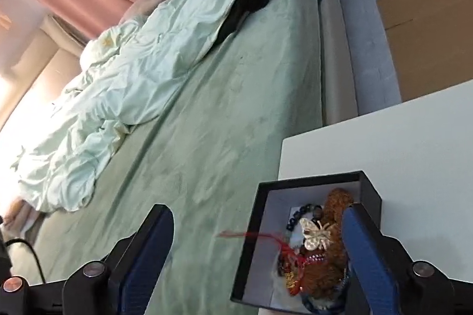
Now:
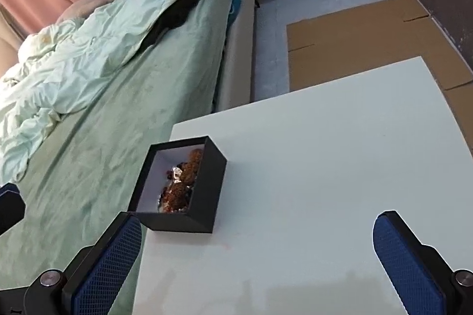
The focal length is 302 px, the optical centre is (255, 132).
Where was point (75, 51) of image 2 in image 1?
[140, 51]
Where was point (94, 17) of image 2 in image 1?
[158, 12]
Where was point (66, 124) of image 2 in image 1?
[135, 138]
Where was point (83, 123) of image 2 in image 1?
[156, 136]
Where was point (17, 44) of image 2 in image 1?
[79, 52]
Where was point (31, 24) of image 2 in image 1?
[91, 30]
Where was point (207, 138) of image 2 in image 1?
[362, 174]
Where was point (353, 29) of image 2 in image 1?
out of view
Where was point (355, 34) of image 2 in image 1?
[456, 6]
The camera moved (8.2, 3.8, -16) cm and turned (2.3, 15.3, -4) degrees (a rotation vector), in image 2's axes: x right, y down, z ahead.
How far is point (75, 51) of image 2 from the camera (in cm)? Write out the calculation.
Same point in image 1: (140, 51)
Lens distortion: too large to triangulate
Depth by eye ≈ 114.2 cm
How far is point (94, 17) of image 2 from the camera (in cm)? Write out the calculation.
Same point in image 1: (158, 12)
Lens distortion: too large to triangulate
Depth by eye ≈ 120.0 cm
